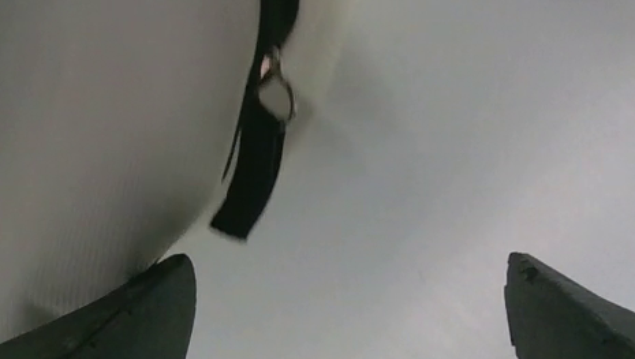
The scene depth at the spot at pixel (585,209) is 19.0 centimetres.
Between the spot at pixel (183,324) and the spot at pixel (559,38), the one closer to the camera is the spot at pixel (183,324).
In camera coordinates, the spot at pixel (456,240) has a depth of 19.8 centimetres.
From the look of it, the spot at pixel (47,127) is 14.8 centimetres from the camera.
Taking depth into account, the spot at pixel (183,324) and the spot at pixel (551,346) are 8.2 centimetres apart.
As the crow flies, the spot at pixel (559,38) to the spot at pixel (585,209) is 5.7 centimetres.
The z-distance from the camera to the spot at pixel (551,346) is 11.1 centimetres.
From the lens, the spot at pixel (566,238) is about 19.3 centimetres away.
